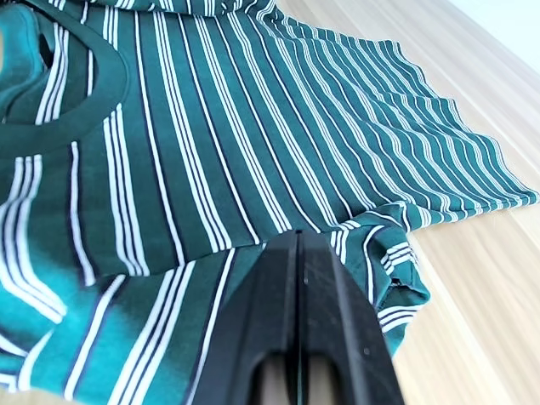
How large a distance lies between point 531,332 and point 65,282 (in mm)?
293

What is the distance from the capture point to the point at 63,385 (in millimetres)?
90

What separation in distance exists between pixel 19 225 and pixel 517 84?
79.8cm

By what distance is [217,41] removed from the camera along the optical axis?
282mm

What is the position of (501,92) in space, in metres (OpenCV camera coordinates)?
(0.428, -0.204, 0.473)

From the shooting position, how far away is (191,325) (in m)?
0.111

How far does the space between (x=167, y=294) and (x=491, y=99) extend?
0.570m

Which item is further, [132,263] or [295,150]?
[295,150]

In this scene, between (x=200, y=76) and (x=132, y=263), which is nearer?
(x=132, y=263)

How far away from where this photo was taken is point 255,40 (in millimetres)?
309

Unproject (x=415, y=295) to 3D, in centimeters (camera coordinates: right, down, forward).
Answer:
(9.1, 5.8, 15.7)

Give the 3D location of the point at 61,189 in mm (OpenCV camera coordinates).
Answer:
(-107, -7, 136)

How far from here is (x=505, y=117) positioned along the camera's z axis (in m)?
0.408

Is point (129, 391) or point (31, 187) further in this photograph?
point (31, 187)

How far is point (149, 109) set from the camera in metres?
0.194

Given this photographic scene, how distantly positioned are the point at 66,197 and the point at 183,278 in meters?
0.074

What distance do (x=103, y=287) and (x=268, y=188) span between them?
11.2 cm

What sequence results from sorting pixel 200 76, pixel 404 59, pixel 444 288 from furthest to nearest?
1. pixel 404 59
2. pixel 200 76
3. pixel 444 288

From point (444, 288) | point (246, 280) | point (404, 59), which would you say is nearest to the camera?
point (246, 280)

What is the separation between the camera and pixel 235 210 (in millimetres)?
165

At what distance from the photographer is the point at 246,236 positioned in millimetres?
155

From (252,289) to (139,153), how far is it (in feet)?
0.461

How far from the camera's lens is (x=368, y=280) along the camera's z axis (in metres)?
0.148
